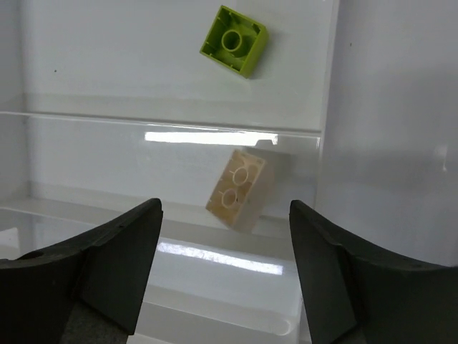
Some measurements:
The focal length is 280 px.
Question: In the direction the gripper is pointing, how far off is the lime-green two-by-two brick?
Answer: About 0.101 meters.

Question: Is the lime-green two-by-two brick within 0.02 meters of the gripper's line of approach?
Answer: No.

